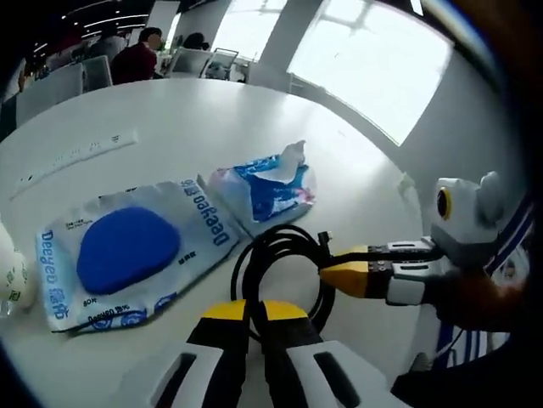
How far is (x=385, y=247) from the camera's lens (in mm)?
130

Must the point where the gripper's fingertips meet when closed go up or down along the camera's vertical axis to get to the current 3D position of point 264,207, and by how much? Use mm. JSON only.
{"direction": "up", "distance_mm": 58}

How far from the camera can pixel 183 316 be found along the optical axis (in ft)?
0.427

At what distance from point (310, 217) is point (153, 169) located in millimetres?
238

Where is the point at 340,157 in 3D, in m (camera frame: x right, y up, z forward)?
(0.209, 0.156, 0.443)

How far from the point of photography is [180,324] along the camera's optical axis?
0.125 meters

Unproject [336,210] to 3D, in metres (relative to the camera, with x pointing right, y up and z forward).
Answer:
(0.122, 0.007, 0.288)

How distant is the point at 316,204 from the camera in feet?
0.913

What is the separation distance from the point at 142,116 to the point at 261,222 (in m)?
0.370

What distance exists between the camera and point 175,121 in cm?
30.9

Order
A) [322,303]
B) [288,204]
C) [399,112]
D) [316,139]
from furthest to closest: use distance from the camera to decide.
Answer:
[399,112], [316,139], [288,204], [322,303]

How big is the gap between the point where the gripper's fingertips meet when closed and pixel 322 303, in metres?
0.073

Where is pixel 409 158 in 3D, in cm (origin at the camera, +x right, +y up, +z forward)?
(154.0, 59.5, 137.4)

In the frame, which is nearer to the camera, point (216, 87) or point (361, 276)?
point (361, 276)

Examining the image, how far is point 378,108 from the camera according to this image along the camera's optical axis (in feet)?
4.832

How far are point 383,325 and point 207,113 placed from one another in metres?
0.538

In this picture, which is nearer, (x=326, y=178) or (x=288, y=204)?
(x=288, y=204)

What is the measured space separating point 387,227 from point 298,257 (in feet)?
0.839

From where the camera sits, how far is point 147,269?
133 millimetres

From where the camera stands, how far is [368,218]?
31.1cm

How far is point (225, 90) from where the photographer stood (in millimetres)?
535

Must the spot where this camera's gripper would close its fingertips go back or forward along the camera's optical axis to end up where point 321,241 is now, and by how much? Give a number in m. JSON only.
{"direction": "forward", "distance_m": 0.037}

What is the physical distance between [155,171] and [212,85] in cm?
56.2

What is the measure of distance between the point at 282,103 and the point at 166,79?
20.50 inches

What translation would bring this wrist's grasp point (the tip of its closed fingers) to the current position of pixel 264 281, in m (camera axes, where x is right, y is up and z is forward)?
(0.003, -0.017, 0.050)

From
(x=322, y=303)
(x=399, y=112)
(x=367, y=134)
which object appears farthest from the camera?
(x=367, y=134)

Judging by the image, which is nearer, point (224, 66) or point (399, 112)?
point (399, 112)
